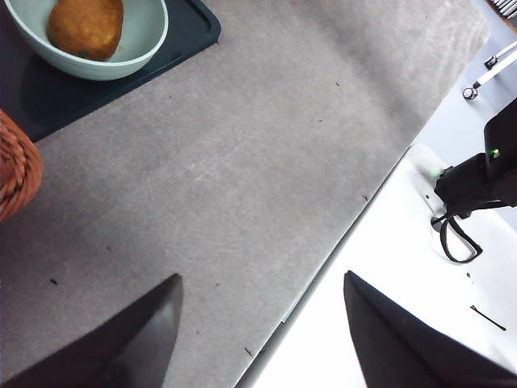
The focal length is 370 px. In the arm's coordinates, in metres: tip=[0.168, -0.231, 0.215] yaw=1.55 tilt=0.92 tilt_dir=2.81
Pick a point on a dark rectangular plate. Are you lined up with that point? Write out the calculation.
Dark rectangular plate: at (44, 99)
Spot straight below the gripper: (170, 348)
Error right in the picture: about -0.131 m
Error up in the picture: about 0.187 m
Picture right, in the arm's axes = (cos(yaw), sin(yaw)) = (cos(1.55), sin(1.55)) = (0.021, 1.000)
Picture up, in the arm's axes = (-sin(yaw), cos(yaw)) = (-1.000, 0.021)
Move = error right * picture right + error up * picture up = -0.131 * (0.021, 1.000) + 0.187 * (-1.000, 0.021) = (-0.190, -0.127) m
Target = tip + move = (0.168, -0.231) + (-0.190, -0.127) = (-0.022, -0.358) m
Distance to move = sqrt((-0.190)^2 + (-0.127)^2) = 0.229 m
Lined up (within 0.02 m)? 0.229 >= 0.02, so no
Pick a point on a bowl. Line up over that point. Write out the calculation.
Bowl: at (146, 18)
Spot straight below the gripper: (170, 348)
Error right in the picture: about -0.066 m
Error up in the picture: about 0.276 m
Picture right, in the arm's axes = (cos(yaw), sin(yaw)) = (cos(1.55), sin(1.55)) = (0.021, 1.000)
Picture up, in the arm's axes = (-sin(yaw), cos(yaw)) = (-1.000, 0.021)
Move = error right * picture right + error up * picture up = -0.066 * (0.021, 1.000) + 0.276 * (-1.000, 0.021) = (-0.277, -0.060) m
Target = tip + move = (0.168, -0.231) + (-0.277, -0.060) = (-0.109, -0.291) m
Distance to move = sqrt((-0.277)^2 + (-0.060)^2) = 0.283 m
Lined up before moving (within 0.02 m)? 0.283 >= 0.02, so no
